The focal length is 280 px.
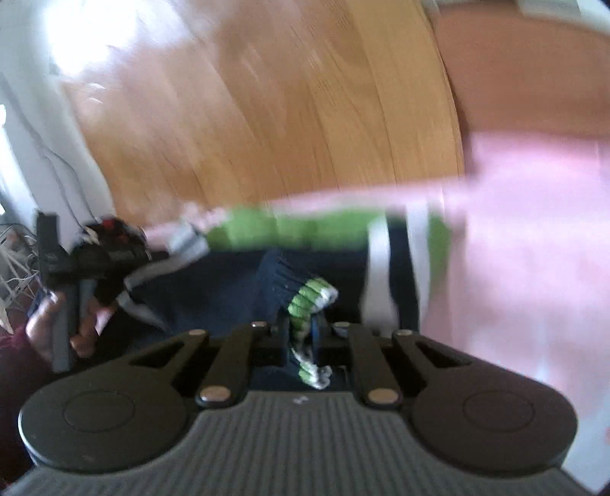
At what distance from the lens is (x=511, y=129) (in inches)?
7.58

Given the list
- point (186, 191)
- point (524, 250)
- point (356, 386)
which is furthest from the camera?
point (186, 191)

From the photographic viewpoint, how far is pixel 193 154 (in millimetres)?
339

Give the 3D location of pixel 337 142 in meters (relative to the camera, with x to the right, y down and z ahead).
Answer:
(0.044, -0.107, 0.270)

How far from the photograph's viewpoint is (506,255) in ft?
0.574

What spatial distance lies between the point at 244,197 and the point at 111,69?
0.297 m

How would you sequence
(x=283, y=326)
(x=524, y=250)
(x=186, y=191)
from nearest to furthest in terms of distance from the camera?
(x=283, y=326) → (x=524, y=250) → (x=186, y=191)

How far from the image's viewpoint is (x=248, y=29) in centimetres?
22.2

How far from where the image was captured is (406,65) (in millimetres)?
202

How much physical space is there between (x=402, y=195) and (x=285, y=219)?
14.0 centimetres

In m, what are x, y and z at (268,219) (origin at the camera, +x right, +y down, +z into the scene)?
(-0.033, -0.035, 0.347)

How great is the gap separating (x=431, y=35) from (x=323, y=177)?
19.2 cm

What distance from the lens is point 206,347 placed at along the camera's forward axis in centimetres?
8.0

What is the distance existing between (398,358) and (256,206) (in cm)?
30.3

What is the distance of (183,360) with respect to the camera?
0.222 feet

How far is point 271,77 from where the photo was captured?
0.250 m

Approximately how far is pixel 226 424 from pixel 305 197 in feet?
0.946

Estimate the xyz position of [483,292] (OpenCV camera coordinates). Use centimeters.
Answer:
(13.3, 3.1, 16.3)

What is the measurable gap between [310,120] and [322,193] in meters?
0.082

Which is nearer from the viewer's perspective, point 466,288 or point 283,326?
point 283,326

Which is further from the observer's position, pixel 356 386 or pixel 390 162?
pixel 390 162

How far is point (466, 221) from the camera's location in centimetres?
22.4
